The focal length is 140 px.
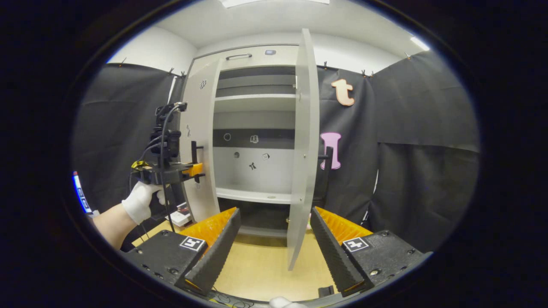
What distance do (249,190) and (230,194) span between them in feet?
0.434

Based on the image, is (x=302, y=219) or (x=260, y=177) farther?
(x=260, y=177)

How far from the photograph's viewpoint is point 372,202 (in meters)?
0.826

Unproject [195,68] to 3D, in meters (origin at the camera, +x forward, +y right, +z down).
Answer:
(0.357, -0.314, -0.397)

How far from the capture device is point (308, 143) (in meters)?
0.203

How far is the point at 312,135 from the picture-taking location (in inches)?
7.37

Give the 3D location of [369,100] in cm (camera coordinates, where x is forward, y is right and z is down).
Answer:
(79.0, 72.7, -50.1)

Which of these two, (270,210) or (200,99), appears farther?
(270,210)

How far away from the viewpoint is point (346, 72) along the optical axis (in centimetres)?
81.0

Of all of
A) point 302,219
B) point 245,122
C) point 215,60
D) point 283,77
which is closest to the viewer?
point 302,219

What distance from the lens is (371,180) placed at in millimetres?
830

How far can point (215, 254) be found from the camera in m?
0.064

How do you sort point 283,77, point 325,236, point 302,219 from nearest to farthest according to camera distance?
point 325,236
point 302,219
point 283,77

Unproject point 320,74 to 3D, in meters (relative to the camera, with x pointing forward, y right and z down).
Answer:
(0.850, 0.352, -0.740)

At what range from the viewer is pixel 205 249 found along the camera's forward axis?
6.2 cm

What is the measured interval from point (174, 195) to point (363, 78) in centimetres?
197.5

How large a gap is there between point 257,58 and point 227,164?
0.629 m

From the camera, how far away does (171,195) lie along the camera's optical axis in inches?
35.18

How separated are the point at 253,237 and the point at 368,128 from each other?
1087mm

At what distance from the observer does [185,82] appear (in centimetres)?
38.2

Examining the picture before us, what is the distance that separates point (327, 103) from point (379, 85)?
1.677 feet

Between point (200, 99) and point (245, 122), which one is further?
point (245, 122)

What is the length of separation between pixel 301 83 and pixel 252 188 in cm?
61.4
